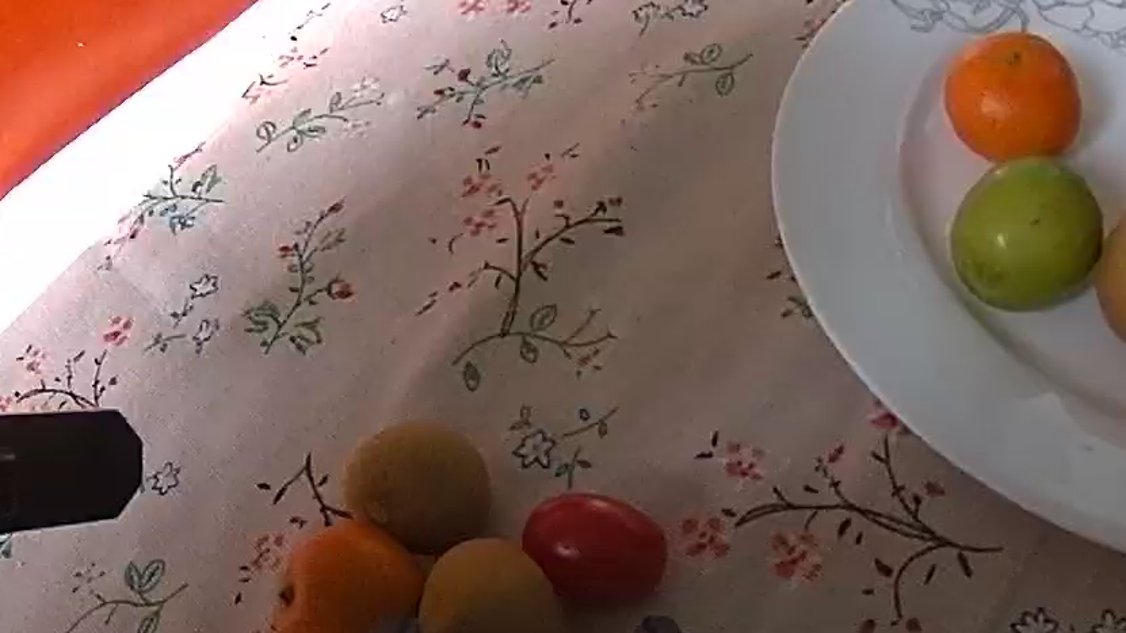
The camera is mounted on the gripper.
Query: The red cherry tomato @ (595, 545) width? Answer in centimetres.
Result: 2.6 cm
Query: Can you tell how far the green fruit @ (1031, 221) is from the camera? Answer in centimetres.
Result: 17.5 cm
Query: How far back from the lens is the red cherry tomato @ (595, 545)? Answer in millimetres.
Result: 182 mm
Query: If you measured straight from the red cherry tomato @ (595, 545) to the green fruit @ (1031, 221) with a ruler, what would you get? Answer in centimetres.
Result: 10.5 cm
